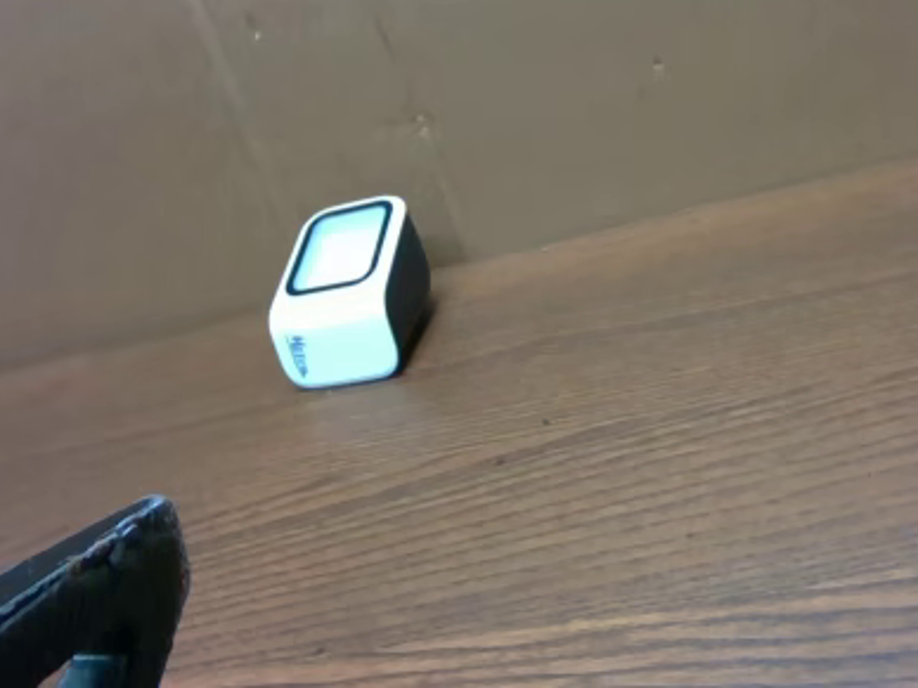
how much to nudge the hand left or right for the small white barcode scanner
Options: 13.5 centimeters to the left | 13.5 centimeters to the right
13.5 centimeters to the left
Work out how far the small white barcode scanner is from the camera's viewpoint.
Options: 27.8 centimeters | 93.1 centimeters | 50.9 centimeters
50.9 centimeters
